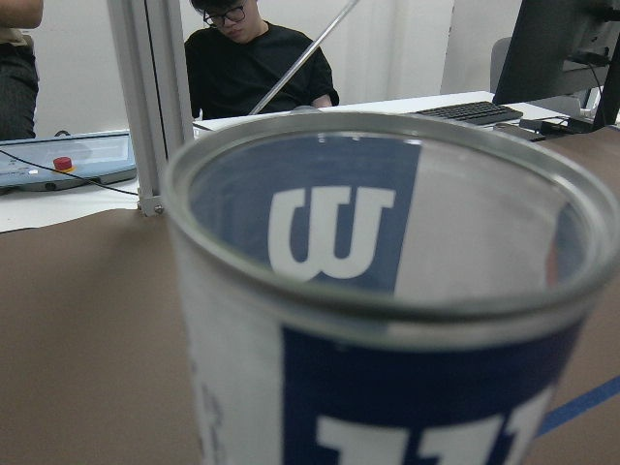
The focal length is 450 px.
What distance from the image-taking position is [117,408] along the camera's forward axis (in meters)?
0.286

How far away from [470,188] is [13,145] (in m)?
1.022

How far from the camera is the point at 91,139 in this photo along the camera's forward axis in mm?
958

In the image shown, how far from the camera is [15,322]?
0.354 meters

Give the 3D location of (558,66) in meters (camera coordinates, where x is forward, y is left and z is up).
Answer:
(0.907, -0.503, 0.340)

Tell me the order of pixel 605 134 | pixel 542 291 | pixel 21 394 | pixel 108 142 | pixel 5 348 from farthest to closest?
pixel 108 142, pixel 605 134, pixel 5 348, pixel 21 394, pixel 542 291

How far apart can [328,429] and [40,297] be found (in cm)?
37.6

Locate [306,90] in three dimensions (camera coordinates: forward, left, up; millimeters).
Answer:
(1602, 13, 512)

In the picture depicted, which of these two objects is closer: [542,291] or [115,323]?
[542,291]

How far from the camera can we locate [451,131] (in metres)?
0.158

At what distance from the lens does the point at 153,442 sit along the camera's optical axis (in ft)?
0.873

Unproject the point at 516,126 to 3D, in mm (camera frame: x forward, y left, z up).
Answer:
(1133, -521, 272)

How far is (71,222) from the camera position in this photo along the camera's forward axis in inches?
19.14

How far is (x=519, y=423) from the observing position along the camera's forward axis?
0.104 m

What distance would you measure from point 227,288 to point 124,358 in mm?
274

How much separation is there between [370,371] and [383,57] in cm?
260.2

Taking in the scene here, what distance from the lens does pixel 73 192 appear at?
0.783 meters

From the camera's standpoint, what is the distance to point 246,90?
1.514 metres

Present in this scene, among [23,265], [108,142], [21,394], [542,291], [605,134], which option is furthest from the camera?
[108,142]

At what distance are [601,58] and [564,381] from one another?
3.066ft

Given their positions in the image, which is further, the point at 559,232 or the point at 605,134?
the point at 605,134

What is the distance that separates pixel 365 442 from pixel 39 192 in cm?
85.4

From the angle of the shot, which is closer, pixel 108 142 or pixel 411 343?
pixel 411 343
